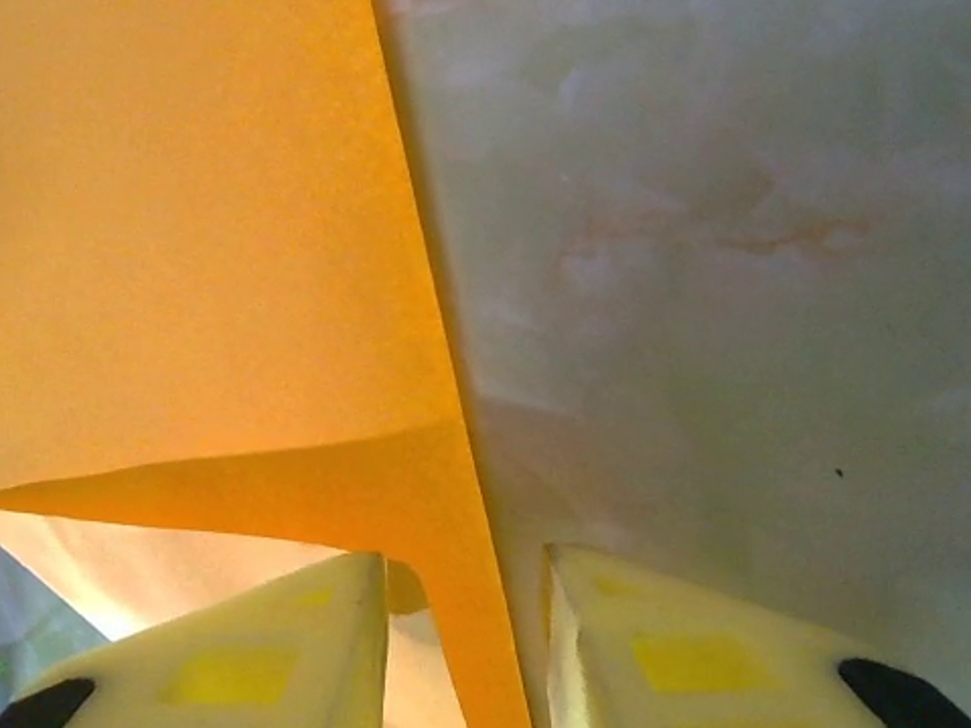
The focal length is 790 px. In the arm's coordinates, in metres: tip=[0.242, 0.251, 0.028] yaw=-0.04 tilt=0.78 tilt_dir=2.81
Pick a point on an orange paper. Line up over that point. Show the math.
Orange paper: at (88, 21)
Where the gripper would land: (544, 529)
Error right in the picture ≈ -0.080 m
Error up in the picture ≈ 0.070 m
Picture right, in the arm's axes = (cos(yaw), sin(yaw)) = (cos(-0.04), sin(-0.04)) = (0.999, -0.040)
Picture up, in the arm's axes = (-sin(yaw), cos(yaw)) = (0.040, 0.999)
Move = error right × picture right + error up × picture up = -0.080 × (0.999, -0.040) + 0.070 × (0.040, 0.999) = (-0.077, 0.073) m
New position = tip + move = (0.242, 0.251) + (-0.077, 0.073) = (0.165, 0.324) m
Distance to move = √((-0.077)² + 0.073²) = 0.106 m
Lined up already (within 0.02 m)? 0.106 ≥ 0.02, so no
